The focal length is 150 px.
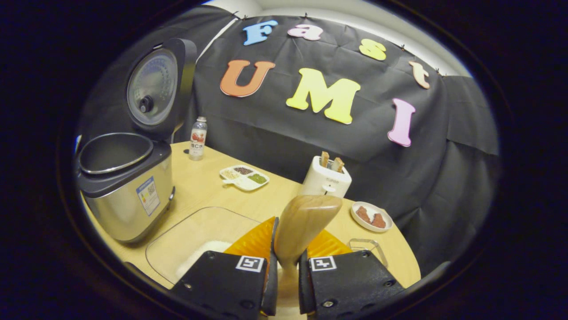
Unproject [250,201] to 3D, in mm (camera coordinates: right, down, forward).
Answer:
(-100, 121, 383)

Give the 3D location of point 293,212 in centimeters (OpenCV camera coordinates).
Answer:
(0.4, 3.0, 7.3)

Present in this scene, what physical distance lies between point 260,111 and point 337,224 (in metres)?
0.676

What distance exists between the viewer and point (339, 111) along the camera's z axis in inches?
26.28

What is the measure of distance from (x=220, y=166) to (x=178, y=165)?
177 mm

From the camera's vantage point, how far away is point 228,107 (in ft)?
2.324

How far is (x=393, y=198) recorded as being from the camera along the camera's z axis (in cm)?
64.7

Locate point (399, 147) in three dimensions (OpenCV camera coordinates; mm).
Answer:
(629, -99, 607)

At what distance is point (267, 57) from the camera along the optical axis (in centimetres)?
61.7

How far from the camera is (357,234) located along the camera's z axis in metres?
0.329

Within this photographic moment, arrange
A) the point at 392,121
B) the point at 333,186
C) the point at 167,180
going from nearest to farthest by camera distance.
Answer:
the point at 167,180
the point at 333,186
the point at 392,121

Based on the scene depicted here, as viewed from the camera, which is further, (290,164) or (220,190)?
(290,164)

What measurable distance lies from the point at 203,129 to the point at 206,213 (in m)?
0.370

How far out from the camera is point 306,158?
0.718 metres

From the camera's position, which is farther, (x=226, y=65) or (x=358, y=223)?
(x=226, y=65)

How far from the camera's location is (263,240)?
0.317ft

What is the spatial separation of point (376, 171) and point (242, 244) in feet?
2.522

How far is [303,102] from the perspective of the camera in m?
0.688

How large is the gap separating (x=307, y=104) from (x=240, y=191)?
578 millimetres

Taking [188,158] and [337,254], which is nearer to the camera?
[337,254]

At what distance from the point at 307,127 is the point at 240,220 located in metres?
0.576

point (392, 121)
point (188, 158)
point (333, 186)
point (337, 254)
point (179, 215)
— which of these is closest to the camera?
point (337, 254)

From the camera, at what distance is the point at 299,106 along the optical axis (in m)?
0.693
